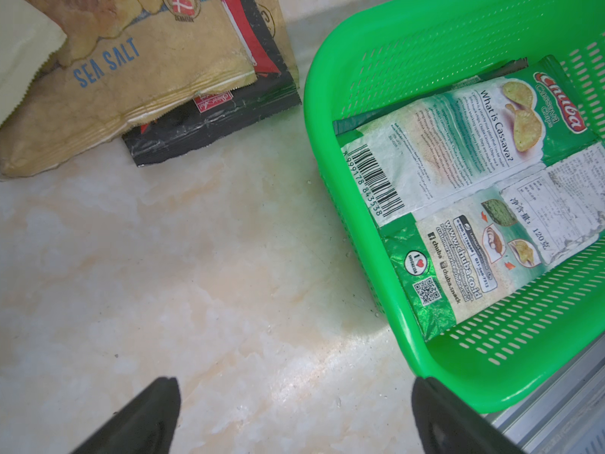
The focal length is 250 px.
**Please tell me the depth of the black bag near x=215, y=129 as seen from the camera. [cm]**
about 22.0 centimeters

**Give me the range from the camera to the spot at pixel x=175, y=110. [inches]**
about 8.2 inches

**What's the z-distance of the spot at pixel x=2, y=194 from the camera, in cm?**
about 18.2 centimeters

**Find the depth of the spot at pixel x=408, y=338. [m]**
about 0.156 meters

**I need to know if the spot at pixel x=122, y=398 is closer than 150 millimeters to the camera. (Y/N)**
N

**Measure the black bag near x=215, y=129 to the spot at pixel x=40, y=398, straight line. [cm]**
about 23.8 centimeters

